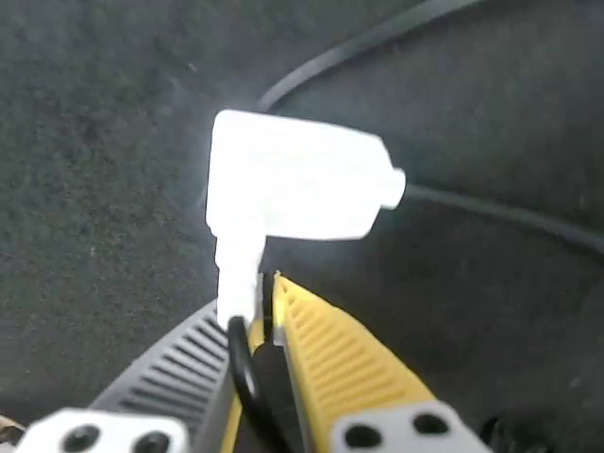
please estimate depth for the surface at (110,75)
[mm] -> roughly 128 millimetres
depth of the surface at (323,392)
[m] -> roughly 0.089 metres
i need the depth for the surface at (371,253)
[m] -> roughly 0.151 metres
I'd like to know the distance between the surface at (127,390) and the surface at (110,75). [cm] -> roughly 9.0 centimetres
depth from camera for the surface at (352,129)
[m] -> roughly 0.129 metres
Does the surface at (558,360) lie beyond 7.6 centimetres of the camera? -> yes
